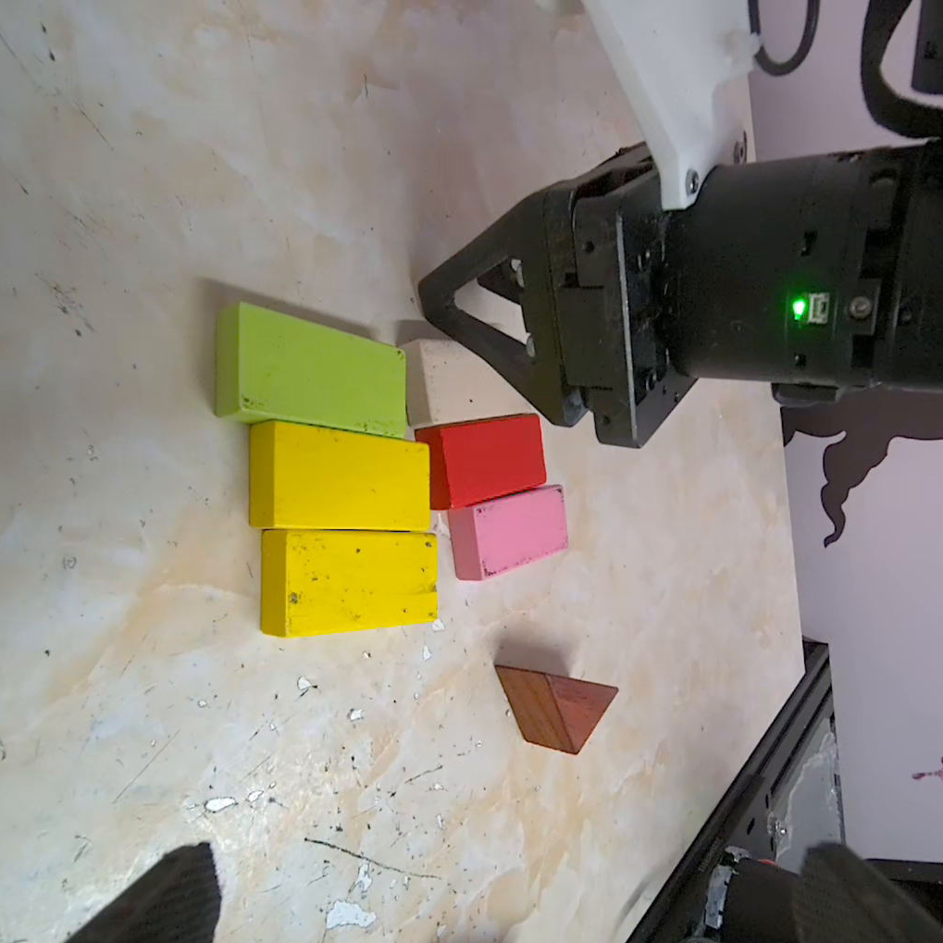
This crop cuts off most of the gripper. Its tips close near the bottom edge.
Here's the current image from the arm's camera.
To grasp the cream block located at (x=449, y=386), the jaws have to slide left.
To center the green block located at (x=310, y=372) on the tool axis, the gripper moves 5.8 cm left and 4.3 cm up.
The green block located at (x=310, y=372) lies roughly 14.6 cm from the fingertips.
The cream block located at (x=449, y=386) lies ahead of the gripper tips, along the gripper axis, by 18.0 cm.
